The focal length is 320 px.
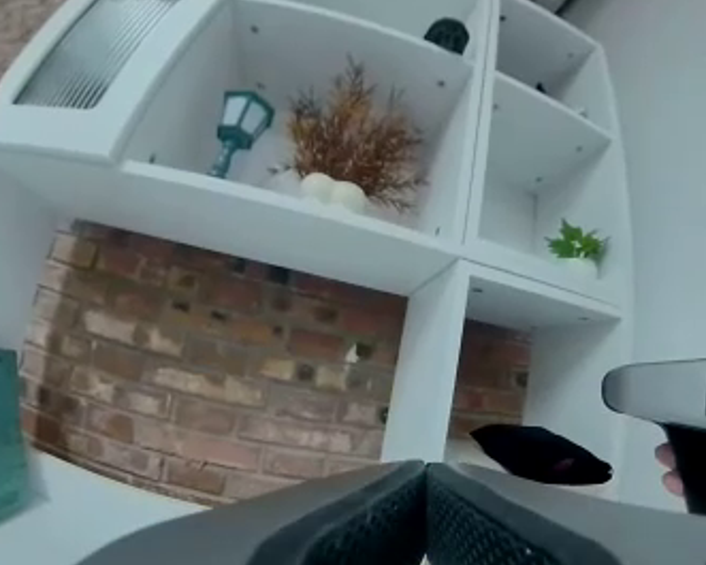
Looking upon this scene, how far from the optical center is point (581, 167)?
0.518 metres

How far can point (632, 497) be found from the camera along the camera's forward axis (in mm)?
385

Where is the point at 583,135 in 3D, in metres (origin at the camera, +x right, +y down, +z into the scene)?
(0.398, -0.276, 0.461)

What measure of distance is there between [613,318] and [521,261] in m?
0.180

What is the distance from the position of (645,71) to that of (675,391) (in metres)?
1.020

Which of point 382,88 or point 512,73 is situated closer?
point 382,88

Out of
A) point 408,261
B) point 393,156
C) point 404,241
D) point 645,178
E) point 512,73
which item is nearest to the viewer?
point 404,241

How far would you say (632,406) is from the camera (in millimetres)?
114

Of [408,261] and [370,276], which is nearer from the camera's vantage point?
[408,261]

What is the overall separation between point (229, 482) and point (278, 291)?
0.371 metres

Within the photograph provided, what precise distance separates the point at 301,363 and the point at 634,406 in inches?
21.46

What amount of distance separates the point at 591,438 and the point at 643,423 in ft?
0.725

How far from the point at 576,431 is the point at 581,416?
0.97 inches

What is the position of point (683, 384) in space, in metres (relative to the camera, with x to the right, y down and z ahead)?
(0.142, 0.044, 0.091)

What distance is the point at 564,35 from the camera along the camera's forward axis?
1.731 ft

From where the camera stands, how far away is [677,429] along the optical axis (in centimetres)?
9.4

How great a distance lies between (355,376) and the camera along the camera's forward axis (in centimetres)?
60.4

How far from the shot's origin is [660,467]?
355 millimetres

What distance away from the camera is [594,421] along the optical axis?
35.5cm

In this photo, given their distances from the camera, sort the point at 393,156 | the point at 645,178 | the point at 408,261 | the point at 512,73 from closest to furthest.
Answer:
1. the point at 408,261
2. the point at 393,156
3. the point at 645,178
4. the point at 512,73

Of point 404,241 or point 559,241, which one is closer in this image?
point 404,241

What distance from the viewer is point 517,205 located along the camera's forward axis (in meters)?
0.655

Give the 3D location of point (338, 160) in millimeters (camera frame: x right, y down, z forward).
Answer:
(-24, -170, 446)
